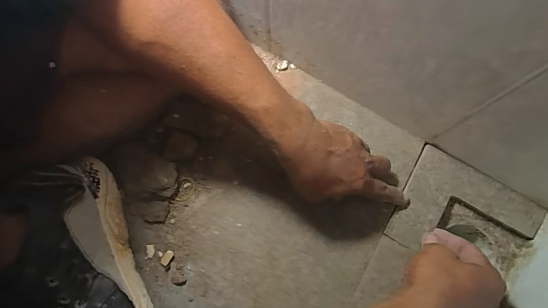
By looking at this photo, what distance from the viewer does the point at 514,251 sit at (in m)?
0.440

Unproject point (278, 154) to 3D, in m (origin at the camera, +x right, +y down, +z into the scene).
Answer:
(0.004, 0.000, 0.321)

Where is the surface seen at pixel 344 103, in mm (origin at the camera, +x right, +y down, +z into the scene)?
(98, -71, 462)

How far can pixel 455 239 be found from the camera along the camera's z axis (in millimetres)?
403

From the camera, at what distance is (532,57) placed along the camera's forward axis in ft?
0.828

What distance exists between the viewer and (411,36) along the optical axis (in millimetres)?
299

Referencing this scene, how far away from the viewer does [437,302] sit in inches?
12.13

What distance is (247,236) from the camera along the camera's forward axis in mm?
420

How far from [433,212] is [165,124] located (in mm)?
367

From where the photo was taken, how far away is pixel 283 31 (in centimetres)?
40.9

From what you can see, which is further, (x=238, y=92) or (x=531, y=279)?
(x=531, y=279)

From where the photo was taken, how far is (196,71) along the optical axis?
0.943 feet

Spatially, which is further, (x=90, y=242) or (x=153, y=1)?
(x=90, y=242)

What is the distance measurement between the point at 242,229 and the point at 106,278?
162 millimetres

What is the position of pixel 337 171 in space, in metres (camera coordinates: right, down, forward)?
(0.065, 0.018, 0.343)

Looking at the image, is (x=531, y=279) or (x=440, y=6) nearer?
(x=440, y=6)

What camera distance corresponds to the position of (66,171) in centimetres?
35.6

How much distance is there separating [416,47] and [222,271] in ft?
1.082

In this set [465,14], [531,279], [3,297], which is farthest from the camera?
[531,279]

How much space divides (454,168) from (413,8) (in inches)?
9.93

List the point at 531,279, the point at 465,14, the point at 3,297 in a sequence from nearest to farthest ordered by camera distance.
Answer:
the point at 465,14, the point at 3,297, the point at 531,279

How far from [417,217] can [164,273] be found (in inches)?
12.79

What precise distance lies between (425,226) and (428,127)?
0.410ft
